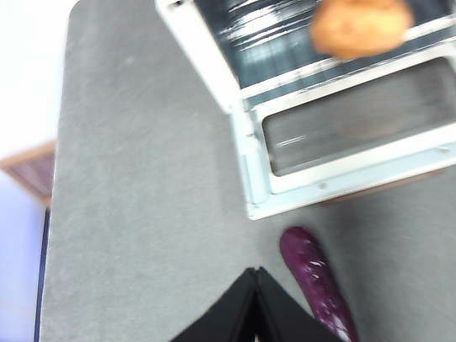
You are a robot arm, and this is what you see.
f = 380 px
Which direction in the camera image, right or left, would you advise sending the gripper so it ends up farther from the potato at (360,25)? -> left
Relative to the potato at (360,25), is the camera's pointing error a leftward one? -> yes
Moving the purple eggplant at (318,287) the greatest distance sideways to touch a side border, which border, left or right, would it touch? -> left
